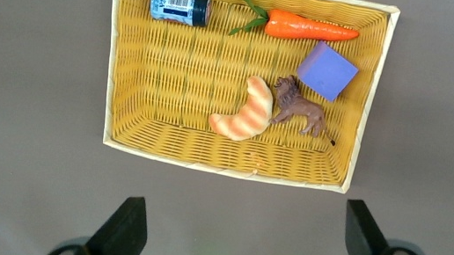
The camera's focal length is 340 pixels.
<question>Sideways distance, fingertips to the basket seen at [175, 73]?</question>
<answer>Roughly 14.3 centimetres to the left for the basket seen at [175, 73].</answer>
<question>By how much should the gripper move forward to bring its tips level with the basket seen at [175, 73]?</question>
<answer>39.8 centimetres ahead.</answer>
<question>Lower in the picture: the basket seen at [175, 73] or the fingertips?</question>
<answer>The fingertips are lower in the picture.</answer>
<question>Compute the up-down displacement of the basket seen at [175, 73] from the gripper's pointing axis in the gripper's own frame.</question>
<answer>3.0 centimetres up in the tool frame.</answer>
